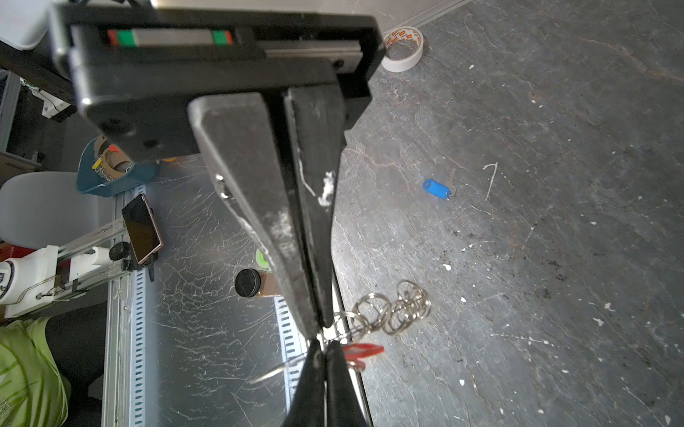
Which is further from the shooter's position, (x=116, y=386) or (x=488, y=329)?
(x=116, y=386)

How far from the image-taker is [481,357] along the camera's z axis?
0.364 m

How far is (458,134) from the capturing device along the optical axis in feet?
1.501

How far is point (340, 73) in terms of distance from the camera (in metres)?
0.098

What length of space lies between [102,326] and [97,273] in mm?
140

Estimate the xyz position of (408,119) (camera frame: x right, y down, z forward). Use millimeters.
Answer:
(169, -184, 495)

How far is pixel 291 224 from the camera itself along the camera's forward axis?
75 millimetres

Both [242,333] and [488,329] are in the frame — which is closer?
[488,329]

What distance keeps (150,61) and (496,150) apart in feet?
1.688

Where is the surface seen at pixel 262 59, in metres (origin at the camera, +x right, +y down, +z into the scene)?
(-0.019, -0.043, 0.071)

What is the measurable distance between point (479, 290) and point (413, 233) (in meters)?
0.132

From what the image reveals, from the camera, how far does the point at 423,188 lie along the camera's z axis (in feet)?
1.476

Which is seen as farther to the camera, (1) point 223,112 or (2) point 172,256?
(2) point 172,256

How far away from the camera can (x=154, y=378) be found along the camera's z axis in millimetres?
516

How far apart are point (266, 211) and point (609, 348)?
1.665ft

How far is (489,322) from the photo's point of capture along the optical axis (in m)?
0.372

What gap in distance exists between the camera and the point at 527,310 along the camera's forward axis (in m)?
0.362

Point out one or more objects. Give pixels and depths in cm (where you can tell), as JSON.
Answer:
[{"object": "keyring", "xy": [394, 310]}, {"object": "red key", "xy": [364, 349]}, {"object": "tape roll", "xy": [403, 48], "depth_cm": 53.4}, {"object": "blue key", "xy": [437, 189], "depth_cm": 44.0}]
